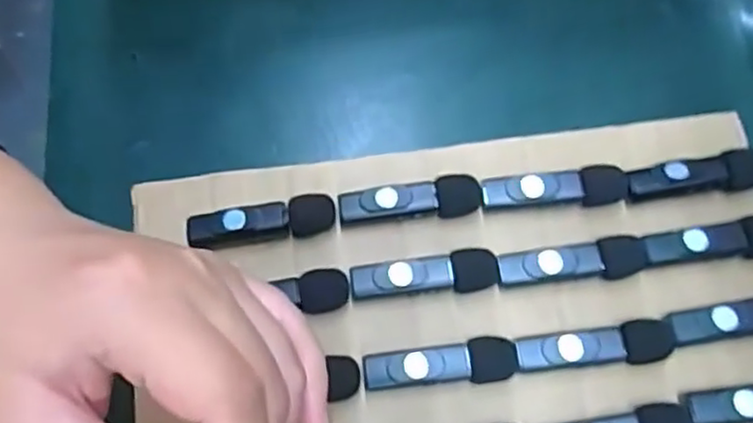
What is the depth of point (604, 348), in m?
0.282
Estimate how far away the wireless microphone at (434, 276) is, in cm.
29.8
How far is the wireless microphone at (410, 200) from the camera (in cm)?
30.9
